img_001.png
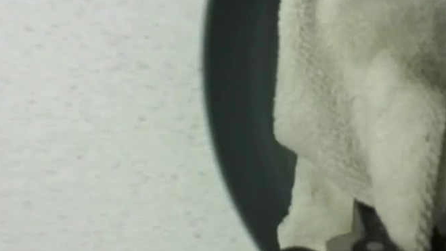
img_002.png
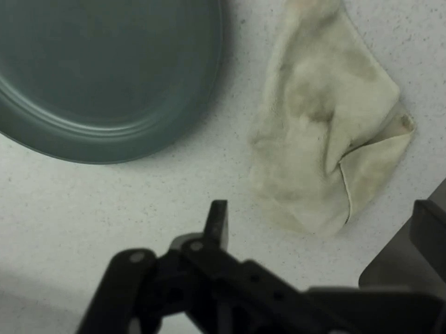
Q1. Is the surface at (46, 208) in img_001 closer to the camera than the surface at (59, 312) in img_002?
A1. yes

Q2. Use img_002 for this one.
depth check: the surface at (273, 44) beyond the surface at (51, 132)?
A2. no

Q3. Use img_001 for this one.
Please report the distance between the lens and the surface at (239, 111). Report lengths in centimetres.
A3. 21.4

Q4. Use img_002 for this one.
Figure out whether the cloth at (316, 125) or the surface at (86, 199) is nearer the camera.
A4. cloth at (316, 125)

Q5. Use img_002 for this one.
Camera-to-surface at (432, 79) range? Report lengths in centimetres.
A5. 28.8

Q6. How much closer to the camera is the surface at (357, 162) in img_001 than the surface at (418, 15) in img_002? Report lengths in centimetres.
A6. 11.6

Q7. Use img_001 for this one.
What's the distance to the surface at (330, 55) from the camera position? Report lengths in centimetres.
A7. 16.0

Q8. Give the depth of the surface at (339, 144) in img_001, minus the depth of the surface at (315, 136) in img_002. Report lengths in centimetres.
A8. -13.9

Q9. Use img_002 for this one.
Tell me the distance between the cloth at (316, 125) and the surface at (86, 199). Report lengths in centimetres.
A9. 27.0

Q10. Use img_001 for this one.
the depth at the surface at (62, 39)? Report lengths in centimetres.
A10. 26.3

